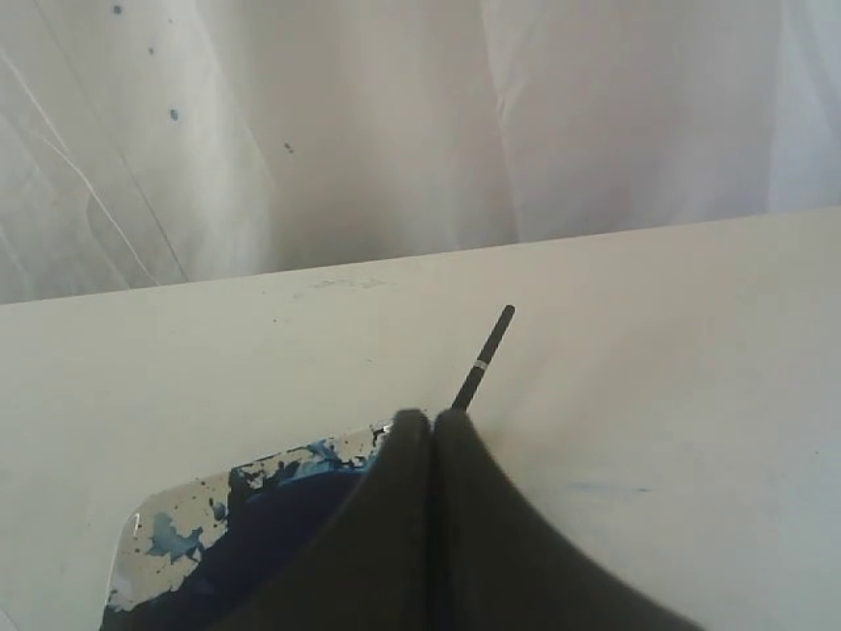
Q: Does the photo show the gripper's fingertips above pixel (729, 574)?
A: Yes.
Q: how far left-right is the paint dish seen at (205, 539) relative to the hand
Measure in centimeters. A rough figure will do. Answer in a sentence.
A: Laterally, the paint dish seen at (205, 539) lies away from the gripper tips by 14 cm left.
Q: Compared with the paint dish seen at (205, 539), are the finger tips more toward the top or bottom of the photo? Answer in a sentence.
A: The finger tips are closer to the top edge than the paint dish seen at (205, 539).
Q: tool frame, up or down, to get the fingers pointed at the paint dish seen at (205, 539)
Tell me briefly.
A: Go down.
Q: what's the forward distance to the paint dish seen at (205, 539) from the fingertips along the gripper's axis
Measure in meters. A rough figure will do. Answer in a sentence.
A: Moving straight along its axis, the tool tip reaches the level of the paint dish seen at (205, 539) after 0.25 m.
